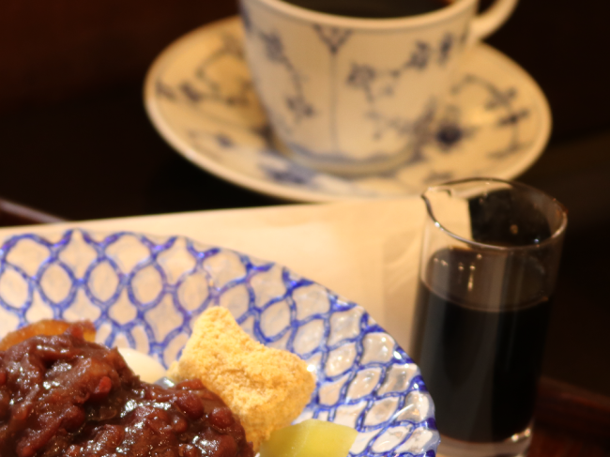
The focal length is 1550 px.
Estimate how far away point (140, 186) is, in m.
0.584
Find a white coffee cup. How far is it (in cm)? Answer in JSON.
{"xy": [355, 56], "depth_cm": 53.6}
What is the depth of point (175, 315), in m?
0.452
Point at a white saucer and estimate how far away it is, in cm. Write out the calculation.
Location: (251, 158)
Edge pixels: (147, 110), (547, 138)
Size in the image = sqrt((547 - 147)^2 + (138 - 110)^2) = 401 px
True size: about 15.4 cm
Depth = focal length * true size / size in the image = 1550 * 15.4 / 401 = 59.5 cm
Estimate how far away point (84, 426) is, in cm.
38.0
